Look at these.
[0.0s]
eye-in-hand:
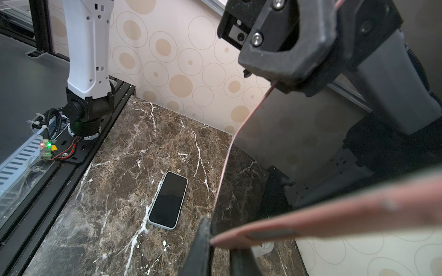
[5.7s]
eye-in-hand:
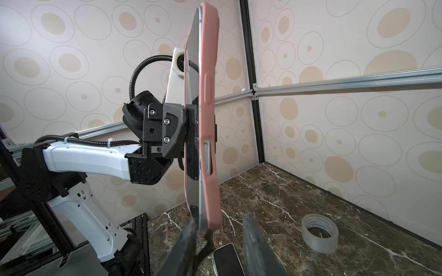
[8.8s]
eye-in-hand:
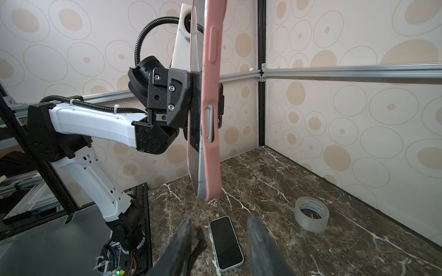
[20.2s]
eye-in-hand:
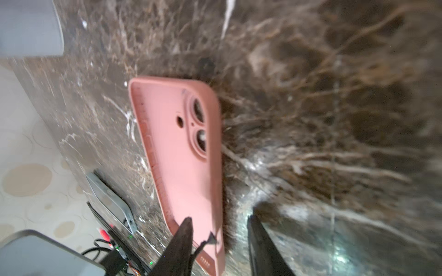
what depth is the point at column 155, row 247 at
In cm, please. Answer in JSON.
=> {"estimate_cm": 27.6}
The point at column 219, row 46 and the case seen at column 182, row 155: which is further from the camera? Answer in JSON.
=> {"estimate": "case seen at column 182, row 155"}
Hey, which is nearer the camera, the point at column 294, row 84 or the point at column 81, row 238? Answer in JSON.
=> {"estimate": "point at column 294, row 84"}
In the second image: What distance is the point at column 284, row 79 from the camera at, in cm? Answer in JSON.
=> {"estimate_cm": 72.8}
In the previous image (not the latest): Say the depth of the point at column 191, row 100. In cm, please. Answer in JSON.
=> {"estimate_cm": 14.4}
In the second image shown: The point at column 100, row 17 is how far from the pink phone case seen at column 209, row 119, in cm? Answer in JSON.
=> {"estimate_cm": 74.0}
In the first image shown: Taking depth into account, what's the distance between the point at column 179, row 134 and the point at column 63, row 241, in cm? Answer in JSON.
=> {"estimate_cm": 41.7}
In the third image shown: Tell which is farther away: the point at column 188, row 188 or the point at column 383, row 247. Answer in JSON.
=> {"estimate": "point at column 188, row 188"}
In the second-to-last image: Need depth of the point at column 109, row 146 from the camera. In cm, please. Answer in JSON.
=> {"estimate_cm": 66.8}
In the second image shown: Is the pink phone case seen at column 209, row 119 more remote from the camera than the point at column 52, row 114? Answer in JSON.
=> {"estimate": false}
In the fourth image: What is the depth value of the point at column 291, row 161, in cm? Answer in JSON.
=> {"estimate_cm": 6.9}
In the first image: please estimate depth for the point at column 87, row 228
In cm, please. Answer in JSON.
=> {"estimate_cm": 31.8}
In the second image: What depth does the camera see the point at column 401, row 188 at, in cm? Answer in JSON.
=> {"estimate_cm": 47.6}
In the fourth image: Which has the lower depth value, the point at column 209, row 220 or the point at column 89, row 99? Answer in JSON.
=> {"estimate": "point at column 209, row 220"}
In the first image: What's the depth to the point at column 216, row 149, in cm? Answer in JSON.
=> {"estimate_cm": 70.2}
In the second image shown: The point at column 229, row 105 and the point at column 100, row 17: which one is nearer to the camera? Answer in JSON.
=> {"estimate": "point at column 100, row 17"}
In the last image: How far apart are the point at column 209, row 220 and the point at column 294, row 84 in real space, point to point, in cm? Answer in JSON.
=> {"estimate_cm": 10.8}
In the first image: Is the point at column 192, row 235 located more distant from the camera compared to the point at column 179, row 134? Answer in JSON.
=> {"estimate": false}
